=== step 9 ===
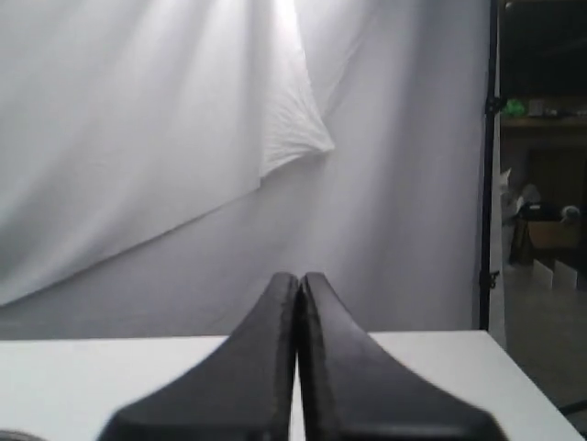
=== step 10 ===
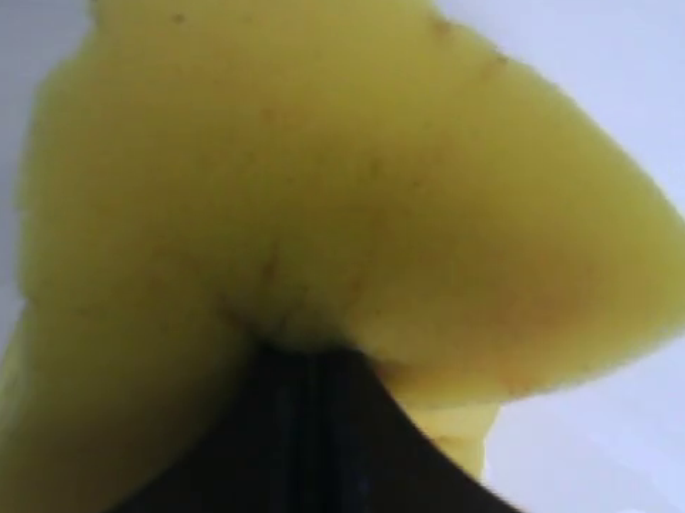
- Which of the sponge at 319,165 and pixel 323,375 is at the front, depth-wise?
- Pixel 323,375
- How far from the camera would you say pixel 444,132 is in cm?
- About 13.6 centimetres
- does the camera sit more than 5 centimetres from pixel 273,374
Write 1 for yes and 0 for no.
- 1
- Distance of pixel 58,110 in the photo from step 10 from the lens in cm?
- About 12.4 centimetres
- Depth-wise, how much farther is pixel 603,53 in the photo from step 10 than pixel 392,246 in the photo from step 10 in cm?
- About 2.1 centimetres
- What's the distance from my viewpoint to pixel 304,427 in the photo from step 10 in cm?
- About 10.7 centimetres
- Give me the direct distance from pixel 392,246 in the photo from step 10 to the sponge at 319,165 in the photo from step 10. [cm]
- About 2.1 centimetres
